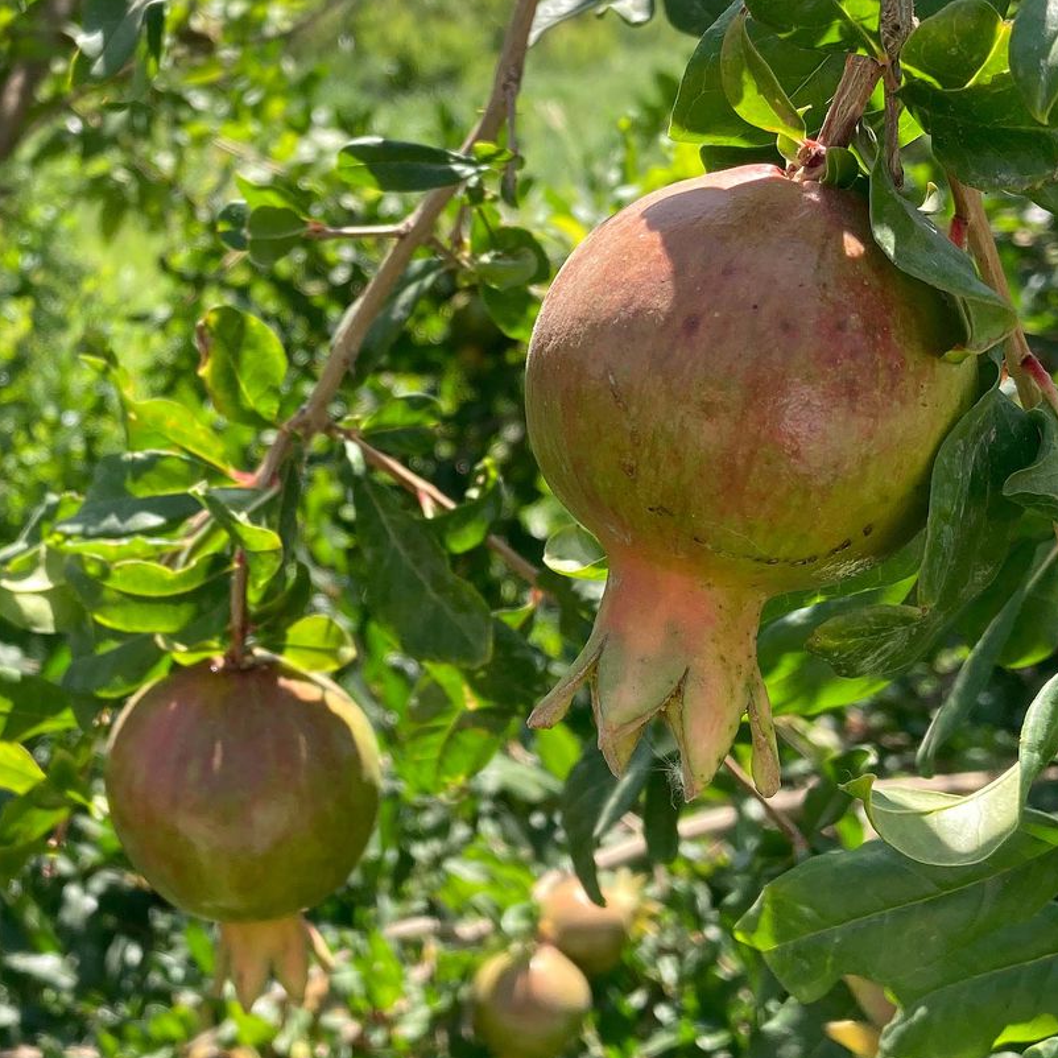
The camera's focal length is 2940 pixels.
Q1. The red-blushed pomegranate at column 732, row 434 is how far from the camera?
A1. 0.433 m

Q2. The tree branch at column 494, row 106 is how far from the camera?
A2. 0.659 m

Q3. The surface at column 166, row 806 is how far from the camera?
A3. 0.637 m

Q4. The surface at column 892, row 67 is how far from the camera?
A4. 0.452 m

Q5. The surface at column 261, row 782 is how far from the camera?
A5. 0.636 m

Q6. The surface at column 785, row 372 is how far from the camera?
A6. 0.432 m

